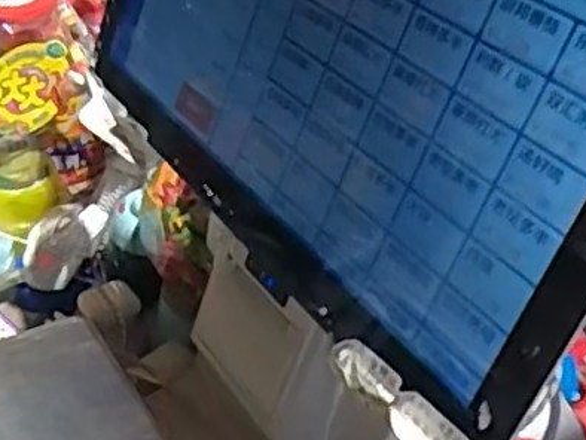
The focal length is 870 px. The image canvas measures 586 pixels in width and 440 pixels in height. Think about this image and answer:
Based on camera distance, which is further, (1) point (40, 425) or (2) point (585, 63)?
(1) point (40, 425)

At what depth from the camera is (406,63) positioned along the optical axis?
39.8cm

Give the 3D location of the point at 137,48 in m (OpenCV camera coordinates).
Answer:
(-0.103, -0.115, 0.567)

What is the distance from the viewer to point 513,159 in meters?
0.361

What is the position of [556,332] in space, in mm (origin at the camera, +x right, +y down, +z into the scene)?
(99, 42, 351)

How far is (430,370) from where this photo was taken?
1.295 feet

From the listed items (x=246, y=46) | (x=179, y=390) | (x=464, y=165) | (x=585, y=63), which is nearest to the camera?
(x=585, y=63)

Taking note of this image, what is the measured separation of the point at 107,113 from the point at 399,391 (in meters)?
0.294

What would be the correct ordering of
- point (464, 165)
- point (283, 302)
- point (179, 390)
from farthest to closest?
1. point (179, 390)
2. point (283, 302)
3. point (464, 165)

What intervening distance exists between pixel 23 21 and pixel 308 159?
0.461 m

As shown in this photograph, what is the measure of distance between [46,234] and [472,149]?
0.563 meters

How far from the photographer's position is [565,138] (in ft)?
1.127

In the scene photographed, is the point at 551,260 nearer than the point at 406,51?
Yes

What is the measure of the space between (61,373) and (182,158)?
0.752 feet

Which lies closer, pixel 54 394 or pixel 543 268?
pixel 543 268

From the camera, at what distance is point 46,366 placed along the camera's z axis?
2.179 ft

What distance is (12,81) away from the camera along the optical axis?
2.541 feet

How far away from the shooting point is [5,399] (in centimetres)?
63.4

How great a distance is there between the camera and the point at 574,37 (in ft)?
1.103

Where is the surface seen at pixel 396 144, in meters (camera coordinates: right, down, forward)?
(0.047, -0.035, 0.404)

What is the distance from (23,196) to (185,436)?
0.310 m

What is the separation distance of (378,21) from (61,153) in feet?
2.149

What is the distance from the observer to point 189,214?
697 millimetres
